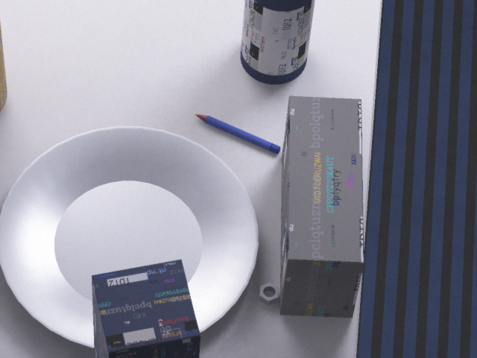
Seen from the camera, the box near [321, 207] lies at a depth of 5.1 ft.
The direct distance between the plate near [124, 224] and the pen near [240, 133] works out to 0.5 ft.
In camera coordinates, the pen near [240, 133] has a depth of 5.6 ft.
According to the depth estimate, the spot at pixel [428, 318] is 8.8 ft from the camera.
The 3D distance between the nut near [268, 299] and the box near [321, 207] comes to 0.3 ft.
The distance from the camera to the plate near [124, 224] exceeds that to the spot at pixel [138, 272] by 0.8 ft.
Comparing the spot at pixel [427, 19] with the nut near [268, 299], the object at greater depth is the spot at pixel [427, 19].
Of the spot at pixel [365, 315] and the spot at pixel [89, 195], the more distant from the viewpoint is the spot at pixel [365, 315].
